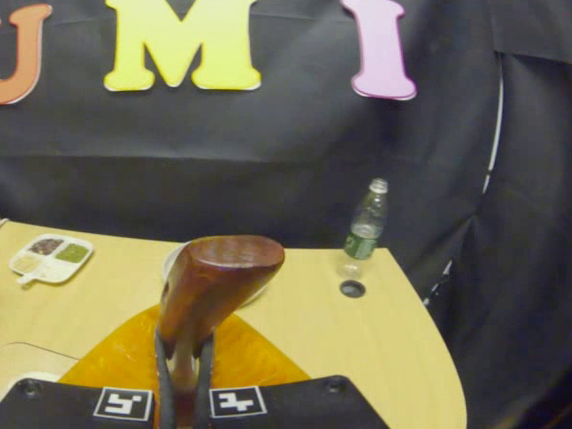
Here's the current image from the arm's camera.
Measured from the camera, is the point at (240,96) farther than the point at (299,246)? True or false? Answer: False
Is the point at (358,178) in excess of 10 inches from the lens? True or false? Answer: True
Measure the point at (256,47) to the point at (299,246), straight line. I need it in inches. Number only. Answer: 22.6
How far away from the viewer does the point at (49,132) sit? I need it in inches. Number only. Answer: 21.7
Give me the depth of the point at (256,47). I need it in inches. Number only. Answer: 23.9
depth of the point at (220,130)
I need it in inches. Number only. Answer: 26.0
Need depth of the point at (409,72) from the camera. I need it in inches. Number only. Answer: 26.7
